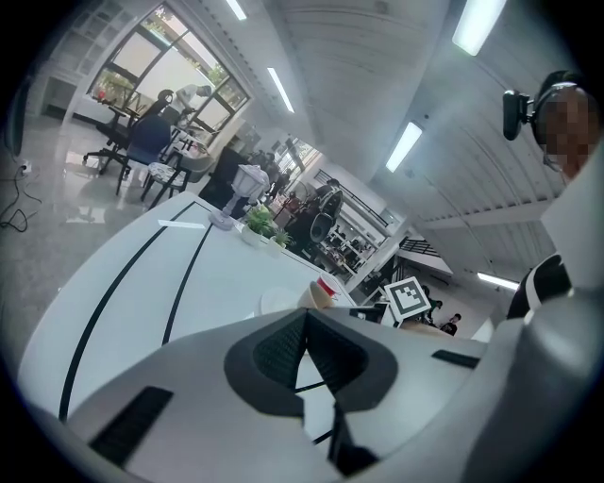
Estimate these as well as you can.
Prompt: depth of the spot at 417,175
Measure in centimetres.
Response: ~210.7 centimetres

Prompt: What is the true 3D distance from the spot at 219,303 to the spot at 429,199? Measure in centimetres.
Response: ~354.4 centimetres

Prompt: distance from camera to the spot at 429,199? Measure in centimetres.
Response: ~229.4 centimetres

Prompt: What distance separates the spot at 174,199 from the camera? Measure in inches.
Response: ~11.0 inches

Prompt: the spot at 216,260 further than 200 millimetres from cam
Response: Yes

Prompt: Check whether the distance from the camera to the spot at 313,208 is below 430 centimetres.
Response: Yes

